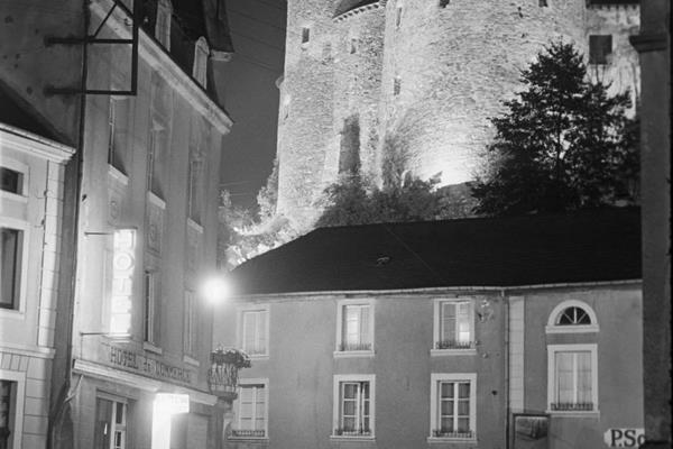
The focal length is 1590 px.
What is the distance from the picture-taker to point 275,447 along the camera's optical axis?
40375 mm

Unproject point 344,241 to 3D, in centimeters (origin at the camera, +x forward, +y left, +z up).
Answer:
(4444, -24, -49)

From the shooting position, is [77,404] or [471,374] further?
[471,374]

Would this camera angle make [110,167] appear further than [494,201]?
No

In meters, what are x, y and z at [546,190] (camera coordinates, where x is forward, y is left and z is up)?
(57.22, -7.58, 1.23)

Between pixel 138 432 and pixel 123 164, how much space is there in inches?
169

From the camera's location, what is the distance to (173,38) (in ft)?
93.9

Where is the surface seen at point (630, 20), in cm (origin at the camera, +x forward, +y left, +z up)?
(7862, -1458, 1008)

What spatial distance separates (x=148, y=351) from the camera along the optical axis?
26234 mm

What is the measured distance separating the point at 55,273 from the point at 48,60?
124 inches

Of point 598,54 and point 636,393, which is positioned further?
point 598,54

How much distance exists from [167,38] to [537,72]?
38772 millimetres

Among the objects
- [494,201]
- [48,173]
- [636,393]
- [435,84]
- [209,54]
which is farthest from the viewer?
[435,84]

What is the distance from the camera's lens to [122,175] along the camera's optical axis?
25.0 m

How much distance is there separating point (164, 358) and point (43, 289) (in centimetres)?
530

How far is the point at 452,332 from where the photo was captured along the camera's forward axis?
3934 centimetres

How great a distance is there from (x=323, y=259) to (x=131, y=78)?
19065mm

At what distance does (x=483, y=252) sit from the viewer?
4141cm

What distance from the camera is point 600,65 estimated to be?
76.7 metres

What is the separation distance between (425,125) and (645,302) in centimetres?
5889

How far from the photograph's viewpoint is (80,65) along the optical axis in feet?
76.6

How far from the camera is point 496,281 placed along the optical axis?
39219 millimetres

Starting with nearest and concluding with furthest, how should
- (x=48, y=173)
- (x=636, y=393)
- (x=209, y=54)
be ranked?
1. (x=48, y=173)
2. (x=209, y=54)
3. (x=636, y=393)
